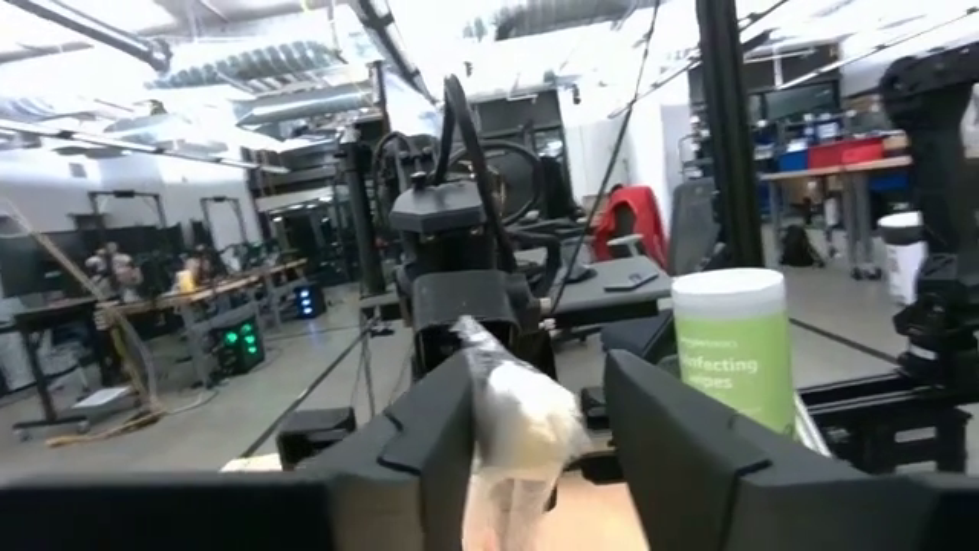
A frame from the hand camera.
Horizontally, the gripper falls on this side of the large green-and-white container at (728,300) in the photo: left
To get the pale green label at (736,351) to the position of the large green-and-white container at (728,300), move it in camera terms 0.01 m to the left, 0.05 m up and 0.00 m back.
